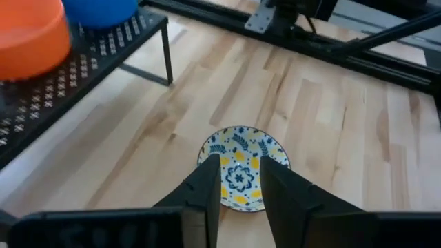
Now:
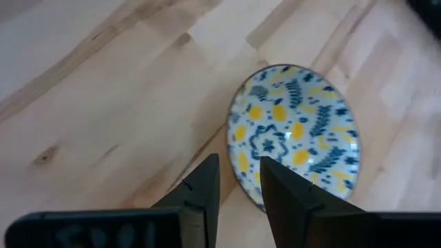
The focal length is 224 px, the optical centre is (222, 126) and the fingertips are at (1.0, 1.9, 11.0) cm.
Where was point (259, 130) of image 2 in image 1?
[230, 171]
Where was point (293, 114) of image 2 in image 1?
[247, 153]
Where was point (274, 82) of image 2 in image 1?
[224, 139]
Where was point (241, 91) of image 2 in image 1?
[202, 150]
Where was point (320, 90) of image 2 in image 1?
[253, 133]
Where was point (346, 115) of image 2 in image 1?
[272, 141]
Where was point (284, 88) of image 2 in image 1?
[232, 141]
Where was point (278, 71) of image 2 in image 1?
[221, 133]
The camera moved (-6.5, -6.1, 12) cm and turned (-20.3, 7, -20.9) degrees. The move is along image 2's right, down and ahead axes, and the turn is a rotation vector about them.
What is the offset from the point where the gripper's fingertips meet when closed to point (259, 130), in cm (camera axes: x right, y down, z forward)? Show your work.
Same point in image 1: (230, 171)
Lens distortion: small
Corrected for the turn = (230, 171) rotated by (20.3, -7, 20.9) degrees = (201, 87)
Shift in x = 201 - 259 = -58 px
Pixels from centre = 201 - 222 = -21 px
Depth = (focal length · move right - pixels from centre · move ahead) / shift = (224 · (-6.5) - (-21) · 12) / (-58) = (-1456 - (-252)) / (-58) = -1204 / (-58) = 20.8 cm
Right of the camera = (x - centre x) · depth / focal length = (259 - 222) · 20.8 / 224 = 3.4 cm
Down from the camera = (y - centre y) · depth / focal length = (130 - 126) · 20.8 / 224 = 0.4 cm
Offset = (right, down, depth) - fingertips = (3.4, 0.4, 20.8) - (1.0, 1.9, 11.0) = (2.4, -1.5, 9.8) cm
Would closing now pinch that exact spot? no
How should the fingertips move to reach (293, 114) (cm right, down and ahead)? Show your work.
Same point in image 1: (247, 153)
Lens distortion: small
Corrected for the turn = (247, 153) rotated by (20.3, -7, 20.9) degrees = (223, 77)
Shift in x = 223 - 293 = -70 px
Pixels from centre = 223 - 222 = 1 px
Depth = (focal length · move right - pixels from centre · move ahead) / shift = (224 · (-6.5) - 1 · 12) / (-70) = (-1456 - 12) / (-70) = -1468 / (-70) = 21.0 cm
Right of the camera = (x - centre x) · depth / focal length = (293 - 222) · 21.0 / 224 = 6.7 cm
Down from the camera = (y - centre y) · depth / focal length = (114 - 126) · 21.0 / 224 = -1.1 cm
Offset = (right, down, depth) - fingertips = (6.7, -1.1, 21.0) - (1.0, 1.9, 11.0) = (5.7, -3.0, 10.0) cm
Would closing now pinch that exact spot? no
